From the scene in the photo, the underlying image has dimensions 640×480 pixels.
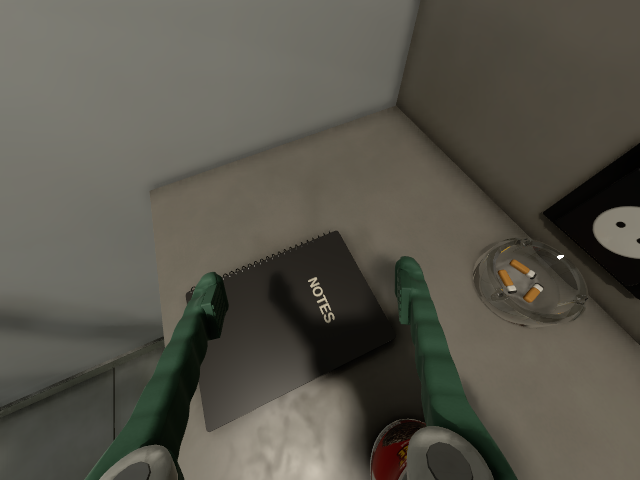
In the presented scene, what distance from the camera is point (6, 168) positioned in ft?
0.964

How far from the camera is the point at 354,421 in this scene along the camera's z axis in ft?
0.744

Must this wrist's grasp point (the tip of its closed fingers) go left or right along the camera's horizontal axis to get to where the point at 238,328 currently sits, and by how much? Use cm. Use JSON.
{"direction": "left", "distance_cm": 8.5}

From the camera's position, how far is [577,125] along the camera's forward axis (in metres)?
0.220

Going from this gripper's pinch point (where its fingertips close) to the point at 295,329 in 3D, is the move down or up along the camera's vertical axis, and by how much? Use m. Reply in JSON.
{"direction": "down", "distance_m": 0.068}

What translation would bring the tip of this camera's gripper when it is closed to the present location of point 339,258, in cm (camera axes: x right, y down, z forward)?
(3.3, -0.9, 12.1)

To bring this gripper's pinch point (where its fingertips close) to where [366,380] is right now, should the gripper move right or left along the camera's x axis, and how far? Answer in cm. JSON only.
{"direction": "right", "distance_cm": 5.6}

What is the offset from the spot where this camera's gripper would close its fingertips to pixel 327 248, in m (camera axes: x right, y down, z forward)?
(0.017, -0.021, 0.129)

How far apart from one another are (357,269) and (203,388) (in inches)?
8.24

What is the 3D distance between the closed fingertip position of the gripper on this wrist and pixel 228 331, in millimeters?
149

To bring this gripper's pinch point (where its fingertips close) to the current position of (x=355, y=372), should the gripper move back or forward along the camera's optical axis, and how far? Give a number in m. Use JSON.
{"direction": "forward", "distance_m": 0.072}

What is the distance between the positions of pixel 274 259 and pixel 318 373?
0.141 meters

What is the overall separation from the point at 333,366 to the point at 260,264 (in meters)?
0.147

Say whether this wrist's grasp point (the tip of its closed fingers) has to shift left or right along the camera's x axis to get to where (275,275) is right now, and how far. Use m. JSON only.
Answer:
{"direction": "left", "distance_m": 0.048}

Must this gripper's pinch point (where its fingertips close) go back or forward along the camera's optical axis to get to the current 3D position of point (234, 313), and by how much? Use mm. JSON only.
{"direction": "forward", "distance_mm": 97}

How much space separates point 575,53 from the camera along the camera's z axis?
0.204 metres

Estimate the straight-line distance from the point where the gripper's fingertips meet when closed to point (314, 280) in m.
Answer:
0.111

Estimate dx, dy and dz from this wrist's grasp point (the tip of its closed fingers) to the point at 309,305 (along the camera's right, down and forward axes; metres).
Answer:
(-0.005, 0.044, 0.096)

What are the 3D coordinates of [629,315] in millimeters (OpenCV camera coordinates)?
(322, 79, 240)

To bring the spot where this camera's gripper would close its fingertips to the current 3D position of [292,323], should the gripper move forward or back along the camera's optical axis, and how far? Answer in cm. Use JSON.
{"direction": "forward", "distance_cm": 8.8}
